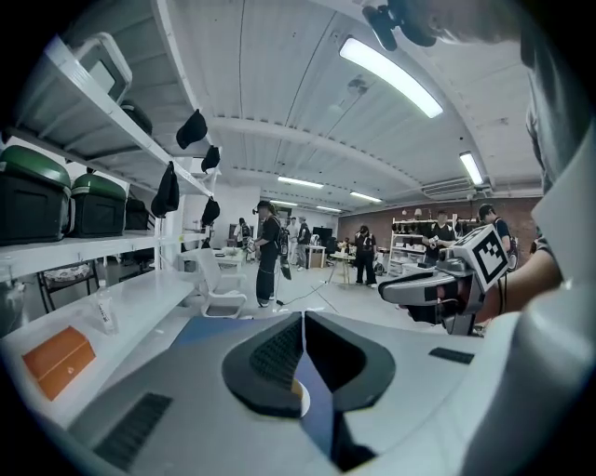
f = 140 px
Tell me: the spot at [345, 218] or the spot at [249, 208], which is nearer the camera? the spot at [249, 208]
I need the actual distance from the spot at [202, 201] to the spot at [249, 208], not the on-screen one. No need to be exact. ~6 ft
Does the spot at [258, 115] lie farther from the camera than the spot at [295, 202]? no
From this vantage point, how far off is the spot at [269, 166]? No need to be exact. ~12 ft
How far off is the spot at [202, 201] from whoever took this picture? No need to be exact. ~14 ft
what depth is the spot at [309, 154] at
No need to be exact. ~9 ft
